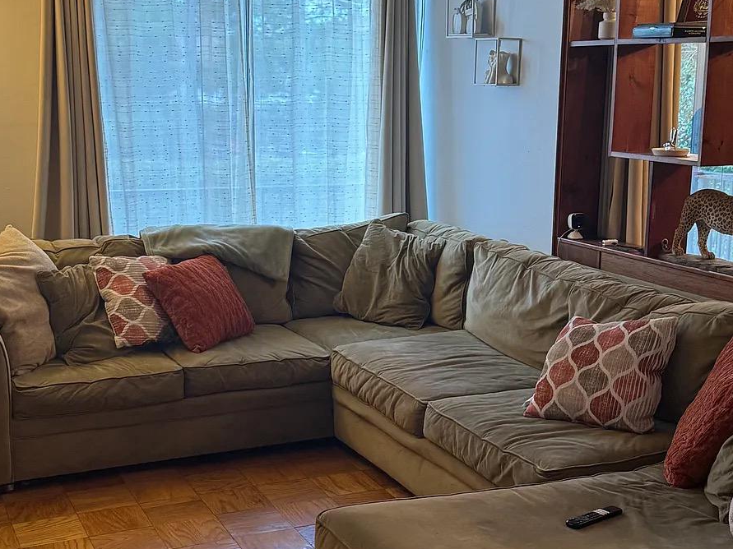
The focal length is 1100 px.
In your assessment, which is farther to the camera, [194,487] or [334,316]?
[334,316]

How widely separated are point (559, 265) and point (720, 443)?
1433 mm

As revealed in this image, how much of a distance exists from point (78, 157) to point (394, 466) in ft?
7.32

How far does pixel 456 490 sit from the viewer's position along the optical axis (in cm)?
345

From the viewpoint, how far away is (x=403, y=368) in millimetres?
3926

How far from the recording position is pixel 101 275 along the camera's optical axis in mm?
4315

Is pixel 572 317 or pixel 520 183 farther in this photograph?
pixel 520 183

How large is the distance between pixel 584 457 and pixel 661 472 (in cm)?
23

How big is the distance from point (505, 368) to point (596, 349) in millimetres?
679

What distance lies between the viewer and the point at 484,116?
17.9ft

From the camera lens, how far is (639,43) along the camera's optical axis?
4297 mm

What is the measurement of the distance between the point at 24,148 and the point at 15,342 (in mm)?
1392

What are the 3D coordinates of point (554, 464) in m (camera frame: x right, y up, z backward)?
(0.52, -0.52, -2.99)

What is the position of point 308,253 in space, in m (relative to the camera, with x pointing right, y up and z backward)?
(-0.26, 0.09, -4.87)

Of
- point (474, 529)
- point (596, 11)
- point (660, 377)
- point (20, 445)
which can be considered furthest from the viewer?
point (596, 11)

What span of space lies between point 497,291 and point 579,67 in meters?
1.09

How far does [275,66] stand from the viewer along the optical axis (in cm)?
556

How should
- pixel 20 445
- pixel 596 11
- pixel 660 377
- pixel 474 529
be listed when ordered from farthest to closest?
pixel 596 11 > pixel 20 445 > pixel 660 377 > pixel 474 529

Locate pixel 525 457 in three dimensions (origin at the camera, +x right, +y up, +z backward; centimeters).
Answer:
(45, -52, -308)

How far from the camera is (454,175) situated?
5.79m

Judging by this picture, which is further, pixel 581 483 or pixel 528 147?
pixel 528 147

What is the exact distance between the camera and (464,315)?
4.57 metres

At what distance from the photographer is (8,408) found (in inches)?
150
